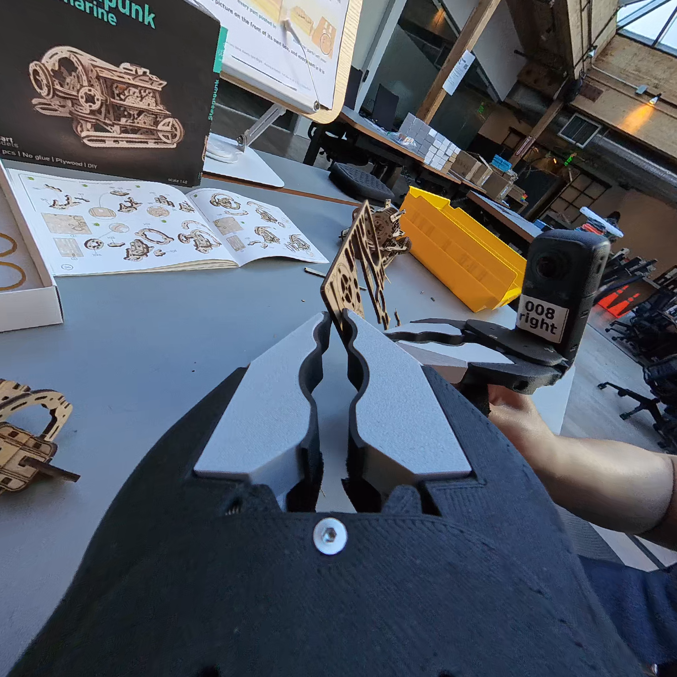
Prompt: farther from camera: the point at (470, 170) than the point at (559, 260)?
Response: yep

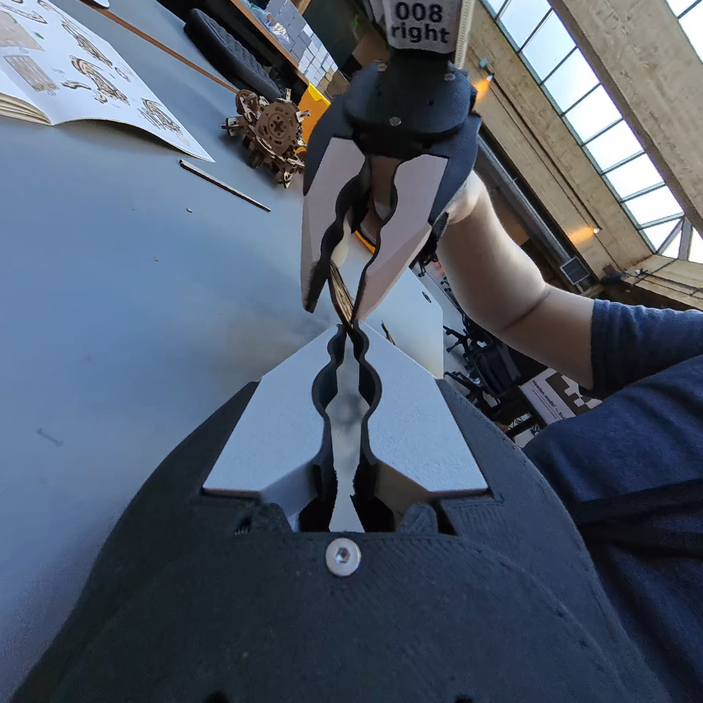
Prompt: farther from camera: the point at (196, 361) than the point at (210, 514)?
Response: yep

